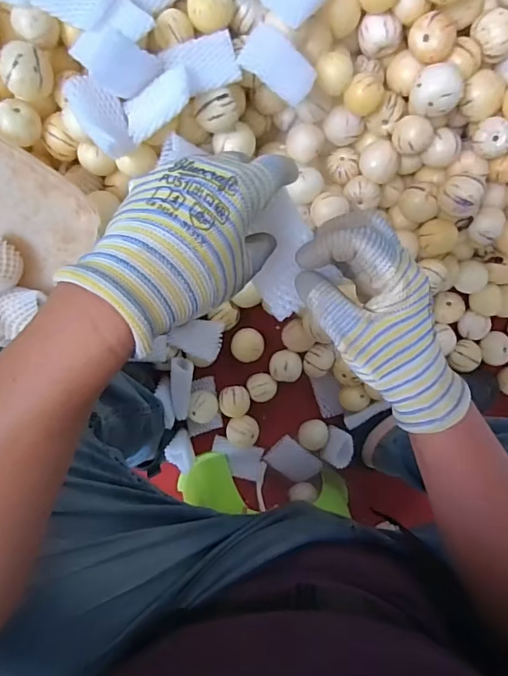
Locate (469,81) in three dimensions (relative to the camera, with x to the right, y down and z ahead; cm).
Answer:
(27.0, -32.1, 58.0)

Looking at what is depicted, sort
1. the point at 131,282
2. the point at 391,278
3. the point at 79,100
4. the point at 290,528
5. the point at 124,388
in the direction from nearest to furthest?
the point at 131,282 → the point at 391,278 → the point at 290,528 → the point at 79,100 → the point at 124,388

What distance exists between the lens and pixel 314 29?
1.811ft

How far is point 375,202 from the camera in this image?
0.655 meters

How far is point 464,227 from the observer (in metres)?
0.657

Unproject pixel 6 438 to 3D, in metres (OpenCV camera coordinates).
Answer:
(-0.116, 0.047, 0.217)

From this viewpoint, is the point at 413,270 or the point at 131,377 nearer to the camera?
the point at 413,270

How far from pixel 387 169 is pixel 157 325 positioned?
0.508 m

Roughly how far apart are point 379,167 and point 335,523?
1.505ft

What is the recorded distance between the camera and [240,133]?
22.95 inches

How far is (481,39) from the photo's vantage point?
55.7cm

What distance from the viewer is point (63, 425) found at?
0.758 feet

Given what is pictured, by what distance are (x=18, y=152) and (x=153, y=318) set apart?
45.0 centimetres

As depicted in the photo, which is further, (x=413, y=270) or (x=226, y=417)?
(x=226, y=417)

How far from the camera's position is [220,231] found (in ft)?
0.778

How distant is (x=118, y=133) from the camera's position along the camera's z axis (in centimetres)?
51.2

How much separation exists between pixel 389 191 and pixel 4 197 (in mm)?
523

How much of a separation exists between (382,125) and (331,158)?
0.079 m

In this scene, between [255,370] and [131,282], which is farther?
[255,370]

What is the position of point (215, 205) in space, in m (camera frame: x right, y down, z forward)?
(-0.020, -0.068, 0.236)

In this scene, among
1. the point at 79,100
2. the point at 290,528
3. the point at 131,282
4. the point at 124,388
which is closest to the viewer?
the point at 131,282

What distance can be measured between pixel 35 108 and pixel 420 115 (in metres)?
0.465

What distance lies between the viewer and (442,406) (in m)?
0.314
